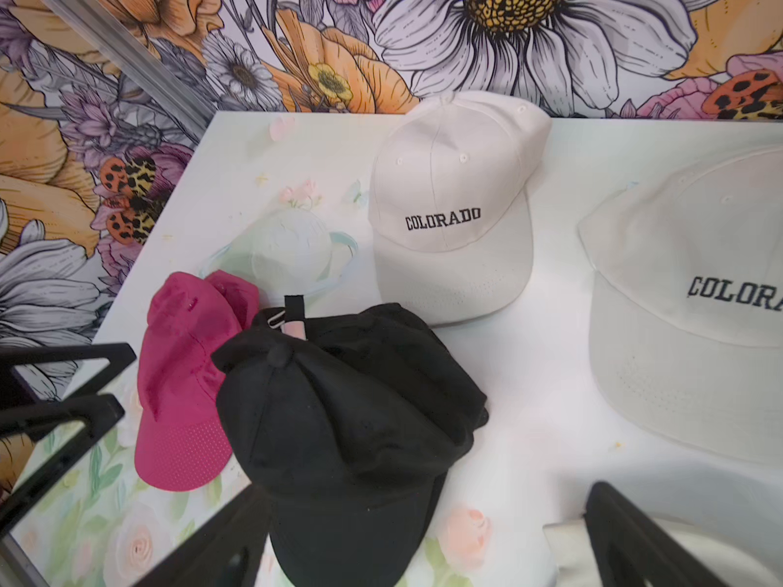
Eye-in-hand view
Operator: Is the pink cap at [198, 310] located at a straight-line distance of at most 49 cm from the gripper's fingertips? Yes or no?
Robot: Yes
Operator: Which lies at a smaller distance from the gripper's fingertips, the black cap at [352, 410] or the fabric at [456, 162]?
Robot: The black cap
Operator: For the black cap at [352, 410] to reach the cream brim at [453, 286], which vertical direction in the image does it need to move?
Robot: Up
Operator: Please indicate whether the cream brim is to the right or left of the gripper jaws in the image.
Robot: Right
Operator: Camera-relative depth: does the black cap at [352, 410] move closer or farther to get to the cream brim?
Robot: Farther
